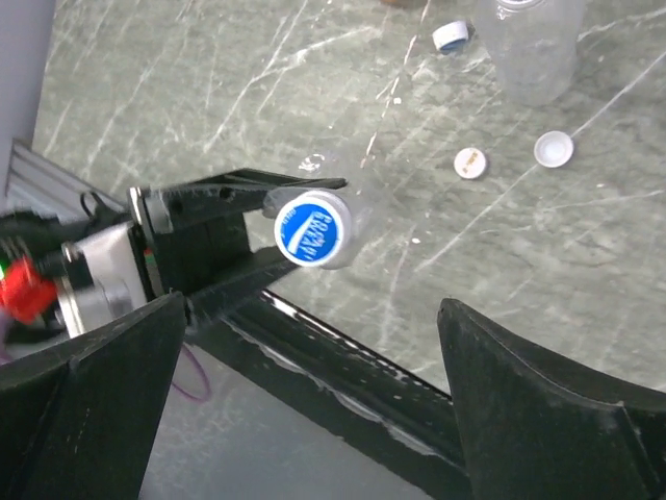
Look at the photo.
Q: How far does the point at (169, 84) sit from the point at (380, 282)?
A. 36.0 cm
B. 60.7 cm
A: A
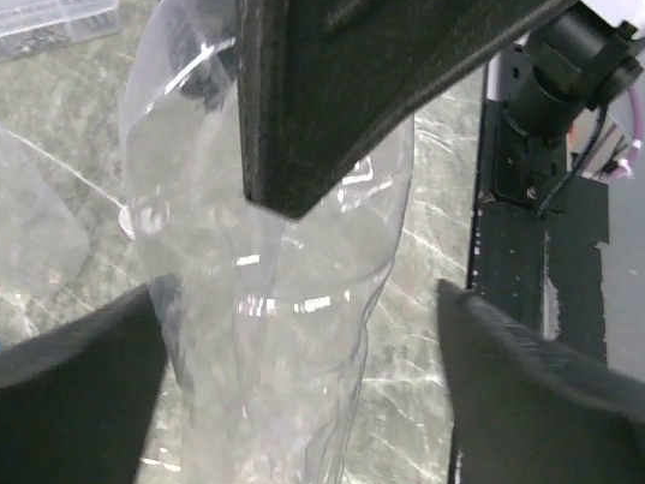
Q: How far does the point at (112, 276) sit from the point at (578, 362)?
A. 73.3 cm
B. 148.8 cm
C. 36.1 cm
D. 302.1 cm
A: C
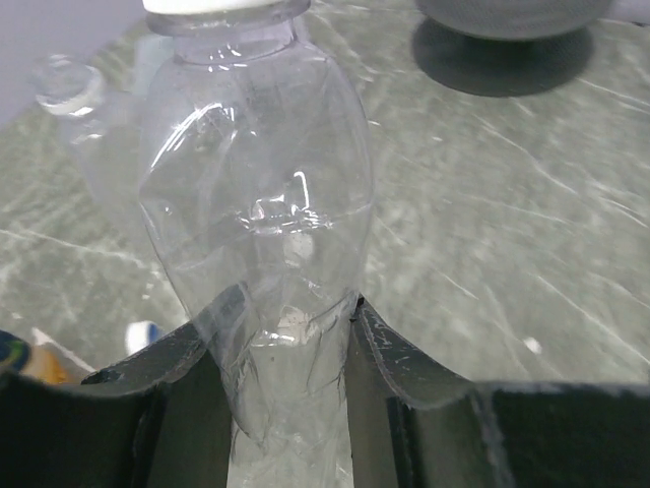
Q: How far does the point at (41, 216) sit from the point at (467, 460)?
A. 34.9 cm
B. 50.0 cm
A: B
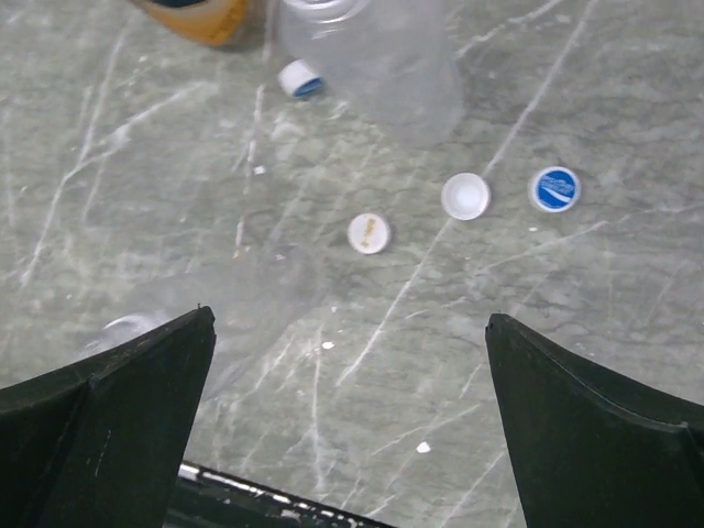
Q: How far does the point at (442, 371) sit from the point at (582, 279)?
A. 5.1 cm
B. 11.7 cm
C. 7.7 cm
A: B
